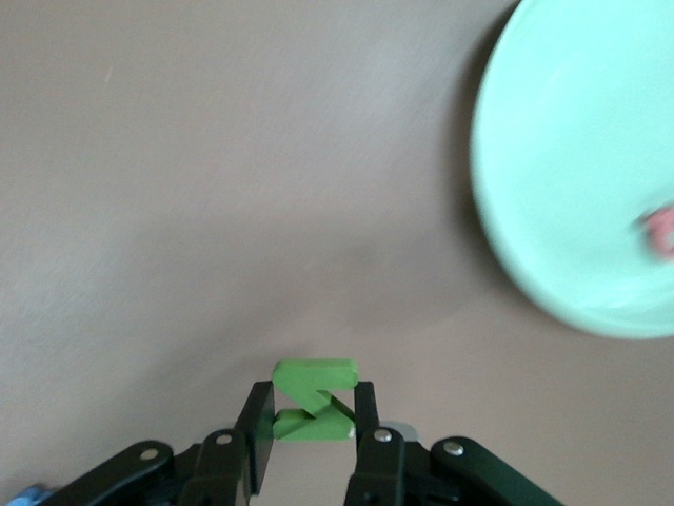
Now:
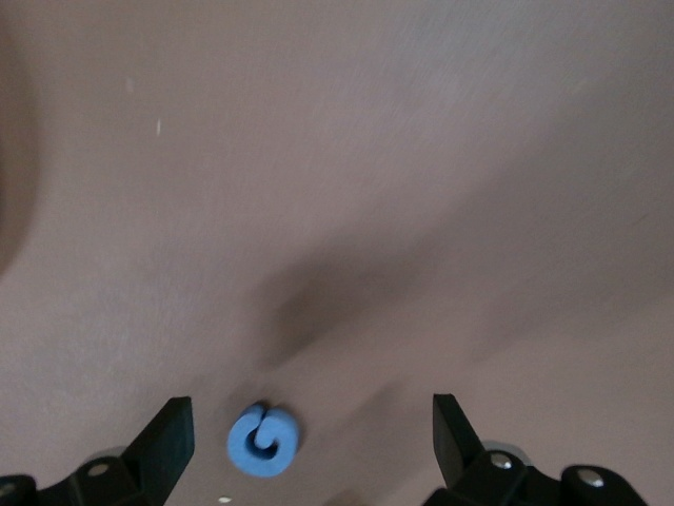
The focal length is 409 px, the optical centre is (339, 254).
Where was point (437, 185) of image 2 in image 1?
[193, 326]
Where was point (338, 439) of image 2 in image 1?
out of view
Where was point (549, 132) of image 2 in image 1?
[285, 294]
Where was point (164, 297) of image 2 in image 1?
out of view
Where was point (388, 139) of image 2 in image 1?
[153, 287]
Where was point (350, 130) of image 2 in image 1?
[122, 277]
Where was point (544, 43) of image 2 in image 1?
[283, 228]
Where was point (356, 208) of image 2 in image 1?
[125, 337]
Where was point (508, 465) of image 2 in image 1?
on the gripper
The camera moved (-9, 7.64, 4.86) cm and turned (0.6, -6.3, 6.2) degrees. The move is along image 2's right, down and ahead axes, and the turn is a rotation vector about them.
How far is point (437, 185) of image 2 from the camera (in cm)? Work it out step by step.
Same point in image 1: (193, 326)
Lens distortion: small
With the camera's turn undone = (193, 326) rotated by (-0.6, 6.3, -6.2) degrees = (250, 341)
Shift in x = 250 − 437 = -187 px
Pixels from centre = 250 − 339 = -89 px
Depth = (focal length × move right − pixels from centre × move ahead) ÷ shift = (409 × (-9) − (-89) × 4.86) ÷ (-187) = (-3681 − (-432.54)) ÷ (-187) = -3248.46 ÷ (-187) = 17.4 cm
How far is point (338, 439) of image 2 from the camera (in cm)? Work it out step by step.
Same point in image 1: out of view, so can't triangulate
Depth by eye ≈ 19.1 cm
